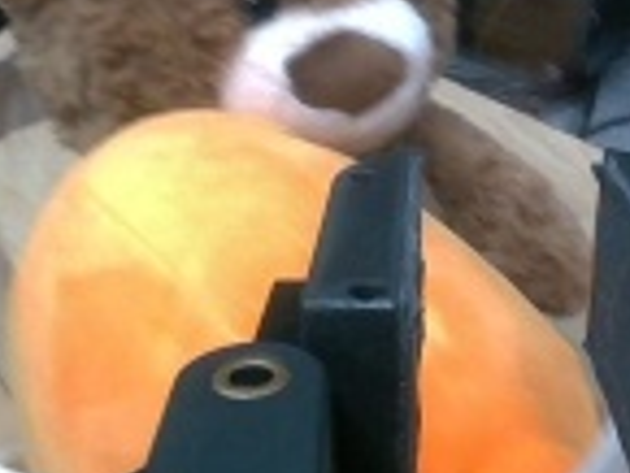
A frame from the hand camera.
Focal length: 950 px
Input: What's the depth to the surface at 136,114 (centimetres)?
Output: 25.0 centimetres
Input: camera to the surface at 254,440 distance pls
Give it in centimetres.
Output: 6.4 centimetres
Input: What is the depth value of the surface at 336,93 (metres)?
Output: 0.247 metres
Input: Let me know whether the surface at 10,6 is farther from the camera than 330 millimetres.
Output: no
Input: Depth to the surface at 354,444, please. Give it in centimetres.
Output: 7.8 centimetres
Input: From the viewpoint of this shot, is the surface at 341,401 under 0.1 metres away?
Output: yes
